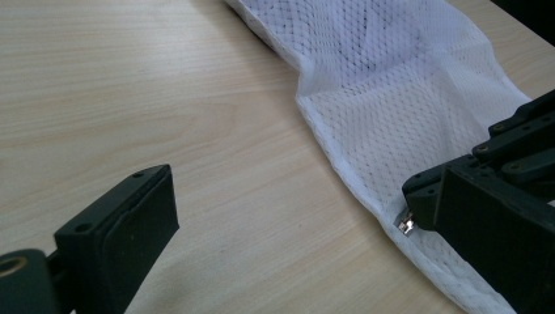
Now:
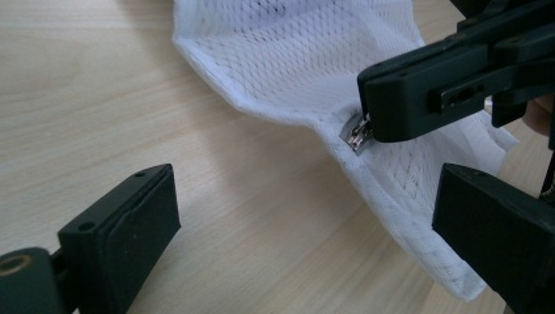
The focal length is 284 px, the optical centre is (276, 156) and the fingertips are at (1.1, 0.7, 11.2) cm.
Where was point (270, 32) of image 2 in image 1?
[364, 85]
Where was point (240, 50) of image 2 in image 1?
[340, 102]
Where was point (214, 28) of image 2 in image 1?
[323, 86]
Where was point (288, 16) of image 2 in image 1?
[378, 71]
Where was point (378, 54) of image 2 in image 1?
[459, 98]
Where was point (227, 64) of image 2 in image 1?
[329, 114]
